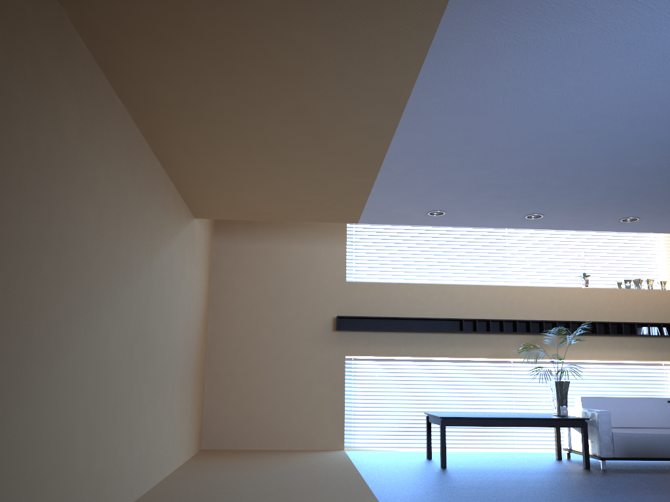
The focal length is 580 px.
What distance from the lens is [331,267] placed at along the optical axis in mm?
9102

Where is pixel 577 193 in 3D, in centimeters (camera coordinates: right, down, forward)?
(258, -78, 618)

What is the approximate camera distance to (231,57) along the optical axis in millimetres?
3644

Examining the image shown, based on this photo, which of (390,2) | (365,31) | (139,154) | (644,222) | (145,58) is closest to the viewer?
(390,2)

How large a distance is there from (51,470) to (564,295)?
26.4ft

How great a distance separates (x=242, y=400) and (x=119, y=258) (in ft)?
15.7

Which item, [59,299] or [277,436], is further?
[277,436]

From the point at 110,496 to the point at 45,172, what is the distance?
251cm

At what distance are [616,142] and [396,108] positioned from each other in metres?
1.98

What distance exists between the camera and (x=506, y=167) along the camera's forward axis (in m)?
5.45

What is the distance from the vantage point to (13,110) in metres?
2.68

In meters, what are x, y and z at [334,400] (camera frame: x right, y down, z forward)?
(-0.01, 2.02, 8.72)

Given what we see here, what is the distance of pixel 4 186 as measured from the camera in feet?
8.58

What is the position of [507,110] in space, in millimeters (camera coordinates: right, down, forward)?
(1279, -1160, 4304)

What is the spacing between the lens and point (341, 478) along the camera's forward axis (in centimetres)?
616

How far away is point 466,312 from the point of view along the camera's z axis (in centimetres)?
911

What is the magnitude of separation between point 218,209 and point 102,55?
3398 mm

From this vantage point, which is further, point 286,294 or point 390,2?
point 286,294

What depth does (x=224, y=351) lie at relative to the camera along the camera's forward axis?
28.7ft

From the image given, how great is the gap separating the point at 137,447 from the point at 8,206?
2942 mm

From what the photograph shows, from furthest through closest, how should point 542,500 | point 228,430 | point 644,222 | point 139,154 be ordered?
point 228,430, point 644,222, point 542,500, point 139,154

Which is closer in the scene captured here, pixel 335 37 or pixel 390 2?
pixel 390 2

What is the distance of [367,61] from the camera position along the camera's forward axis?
12.0 feet
